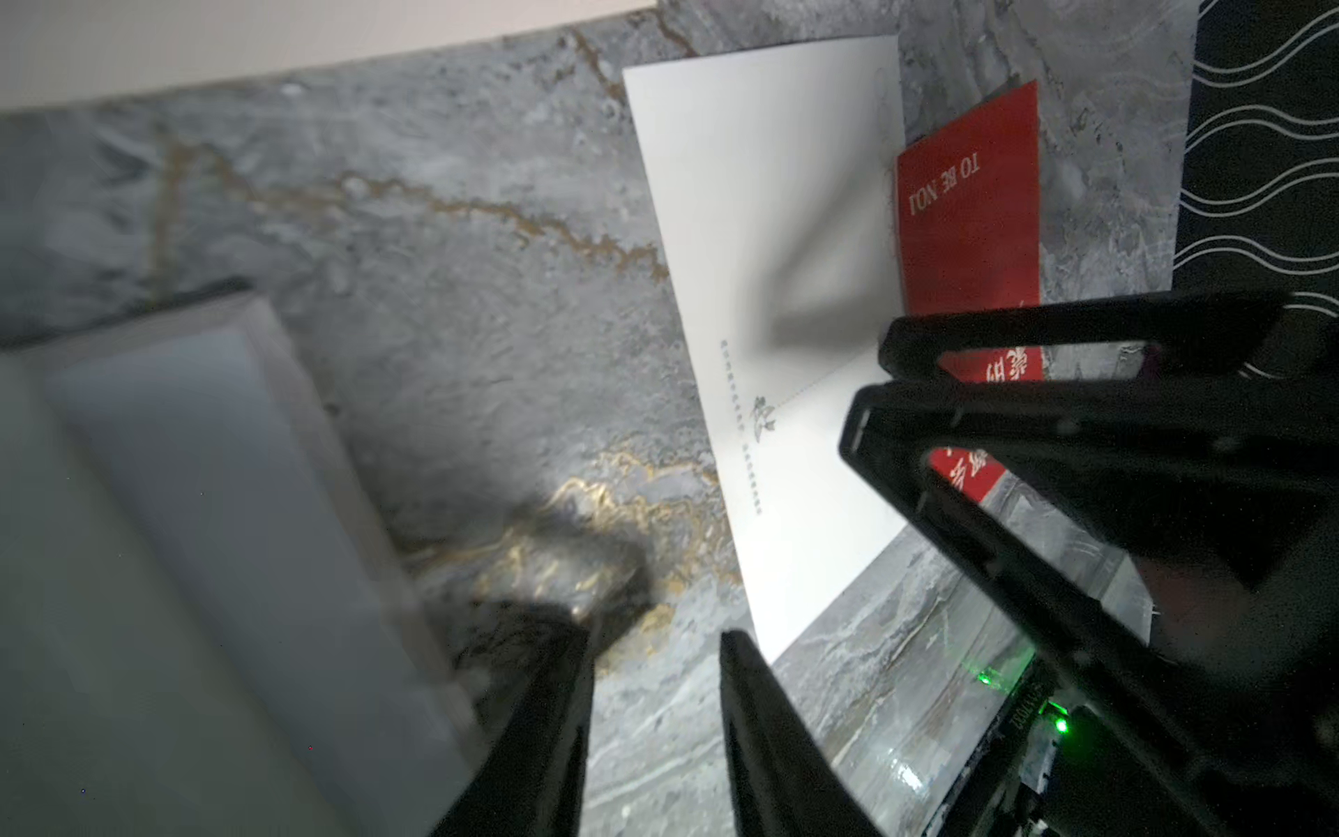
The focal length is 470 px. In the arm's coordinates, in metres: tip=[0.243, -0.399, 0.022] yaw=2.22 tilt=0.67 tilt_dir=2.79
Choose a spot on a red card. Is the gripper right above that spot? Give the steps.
Red card: pixel (969, 187)
Spot straight below the gripper: (630, 631)
Gap right in the picture ≈ 0.136 m
Gap up in the picture ≈ 0.109 m
Picture right, in the arm's axes = (cos(yaw), sin(yaw)) = (cos(2.22), sin(2.22)) = (-0.605, 0.797)
Picture up, in the arm's axes = (-sin(yaw), cos(yaw)) = (-0.797, -0.605)
Move = gap right * picture right + gap up * picture up = 0.136 * (-0.605, 0.797) + 0.109 * (-0.797, -0.605) = (-0.169, 0.042) m
Goal = tip + move = (0.243, -0.399) + (-0.169, 0.042) = (0.074, -0.357) m
Distance to move = sqrt((-0.169)^2 + 0.042^2) = 0.174 m
Lined up (within 0.02 m)? 0.174 >= 0.02, so no
